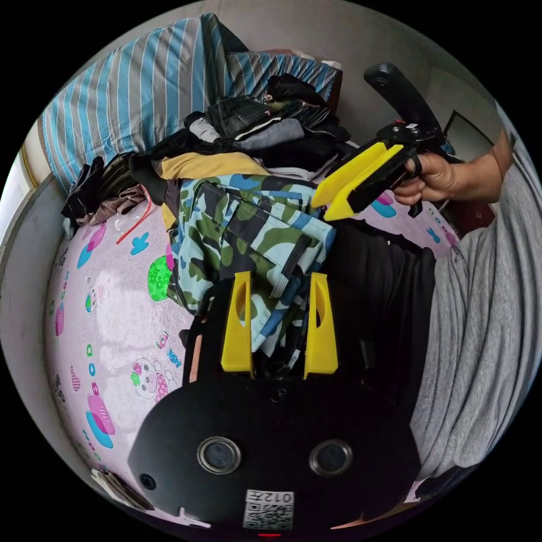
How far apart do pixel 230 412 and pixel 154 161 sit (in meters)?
1.05

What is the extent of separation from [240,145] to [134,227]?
2.058 feet

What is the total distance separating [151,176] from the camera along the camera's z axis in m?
0.45

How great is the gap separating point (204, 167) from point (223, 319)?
72.4 cm

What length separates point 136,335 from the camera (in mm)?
401

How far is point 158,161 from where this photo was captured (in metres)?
0.59

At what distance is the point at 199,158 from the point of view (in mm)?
578

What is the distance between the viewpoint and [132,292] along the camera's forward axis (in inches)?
17.48

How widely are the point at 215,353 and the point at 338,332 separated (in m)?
0.06

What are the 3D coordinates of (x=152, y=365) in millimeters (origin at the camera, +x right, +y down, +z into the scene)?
(-390, 289, 376)

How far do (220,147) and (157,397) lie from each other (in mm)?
1051

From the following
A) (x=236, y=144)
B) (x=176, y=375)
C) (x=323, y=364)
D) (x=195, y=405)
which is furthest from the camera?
(x=236, y=144)

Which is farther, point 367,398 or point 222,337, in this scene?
point 222,337

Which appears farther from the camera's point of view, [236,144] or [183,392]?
[236,144]

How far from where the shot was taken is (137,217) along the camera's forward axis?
54.9cm

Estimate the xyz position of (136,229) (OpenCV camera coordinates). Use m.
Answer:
(-0.594, -0.202, 0.527)

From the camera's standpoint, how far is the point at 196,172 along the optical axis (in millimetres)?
549

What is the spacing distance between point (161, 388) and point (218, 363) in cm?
53.8

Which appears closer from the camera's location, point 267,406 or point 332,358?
point 267,406

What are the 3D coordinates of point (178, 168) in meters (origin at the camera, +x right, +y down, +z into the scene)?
(-0.451, -0.510, 0.577)

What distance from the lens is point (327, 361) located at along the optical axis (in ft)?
0.21

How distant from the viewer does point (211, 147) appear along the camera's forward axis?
60.8 cm

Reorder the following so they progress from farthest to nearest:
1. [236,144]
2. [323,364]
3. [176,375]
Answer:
[236,144], [176,375], [323,364]
